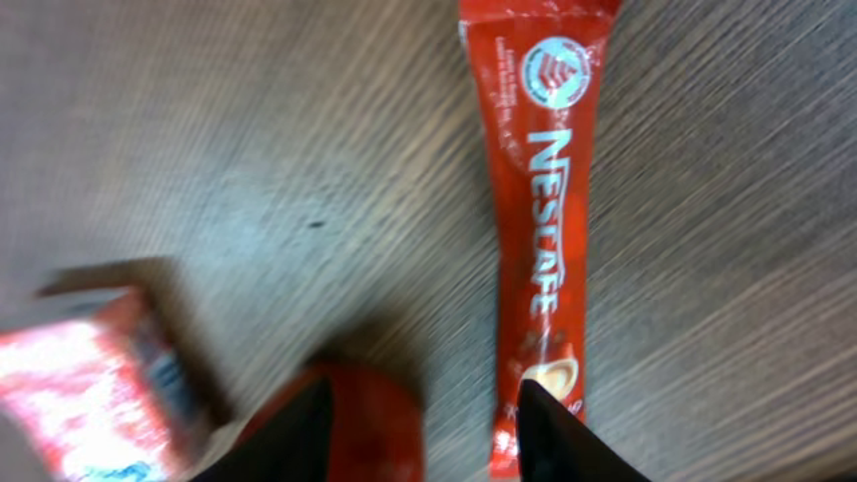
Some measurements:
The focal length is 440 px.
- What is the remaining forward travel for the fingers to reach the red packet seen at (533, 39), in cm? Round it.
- 2 cm
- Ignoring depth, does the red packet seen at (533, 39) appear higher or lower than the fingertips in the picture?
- Higher
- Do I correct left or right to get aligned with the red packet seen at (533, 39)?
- Right
